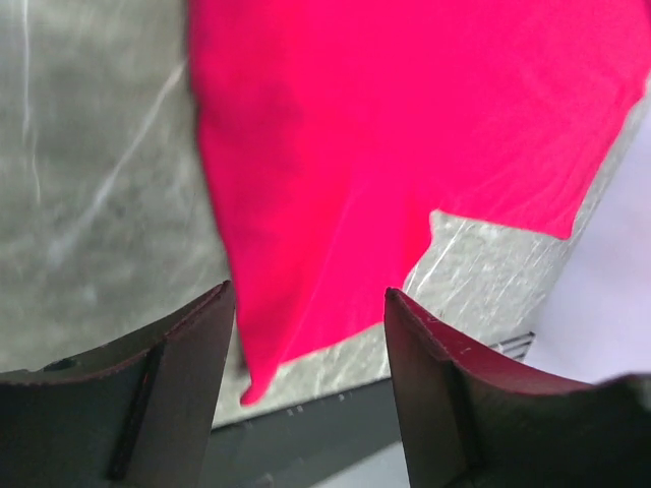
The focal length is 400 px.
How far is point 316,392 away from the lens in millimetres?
334

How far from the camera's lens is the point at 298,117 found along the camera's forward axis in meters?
0.20

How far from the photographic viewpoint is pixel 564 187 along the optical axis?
20.48 inches

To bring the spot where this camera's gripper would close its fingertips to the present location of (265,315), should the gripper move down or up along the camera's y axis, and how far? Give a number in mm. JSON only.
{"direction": "down", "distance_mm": 25}

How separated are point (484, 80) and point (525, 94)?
7.5 centimetres

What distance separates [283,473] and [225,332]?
10.47 inches

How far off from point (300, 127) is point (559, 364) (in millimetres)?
780

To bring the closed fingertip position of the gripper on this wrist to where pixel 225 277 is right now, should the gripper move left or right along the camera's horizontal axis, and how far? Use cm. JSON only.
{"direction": "left", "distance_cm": 4.8}

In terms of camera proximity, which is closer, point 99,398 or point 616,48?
point 99,398

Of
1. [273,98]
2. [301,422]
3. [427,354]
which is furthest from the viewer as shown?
[301,422]

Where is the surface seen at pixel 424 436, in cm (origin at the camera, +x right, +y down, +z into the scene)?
(2.3, 4.3, 9.0)

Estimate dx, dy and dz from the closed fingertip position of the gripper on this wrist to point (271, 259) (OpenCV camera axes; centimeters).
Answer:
(-2.5, -1.0, 8.0)

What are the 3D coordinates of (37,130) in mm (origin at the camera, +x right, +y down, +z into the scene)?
(-99, -40, 136)

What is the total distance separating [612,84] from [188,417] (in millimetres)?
584

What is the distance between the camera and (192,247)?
7.73 inches

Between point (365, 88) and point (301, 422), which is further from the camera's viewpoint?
point (301, 422)

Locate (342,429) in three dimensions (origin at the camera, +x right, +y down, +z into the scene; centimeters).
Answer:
(1.8, 17.9, 38.8)

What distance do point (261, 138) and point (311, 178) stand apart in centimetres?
4.2

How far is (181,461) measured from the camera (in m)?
0.10

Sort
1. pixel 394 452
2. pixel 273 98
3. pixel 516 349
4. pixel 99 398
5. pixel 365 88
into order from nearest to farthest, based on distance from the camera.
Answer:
pixel 99 398 → pixel 273 98 → pixel 365 88 → pixel 394 452 → pixel 516 349

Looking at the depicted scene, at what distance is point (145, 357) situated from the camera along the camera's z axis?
0.265ft

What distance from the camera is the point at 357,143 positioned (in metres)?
0.24

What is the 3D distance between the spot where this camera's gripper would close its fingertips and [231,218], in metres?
0.07

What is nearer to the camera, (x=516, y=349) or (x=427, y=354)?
(x=427, y=354)

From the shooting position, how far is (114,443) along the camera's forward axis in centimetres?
6.8

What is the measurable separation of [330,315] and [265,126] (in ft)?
0.51

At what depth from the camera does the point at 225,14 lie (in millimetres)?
154
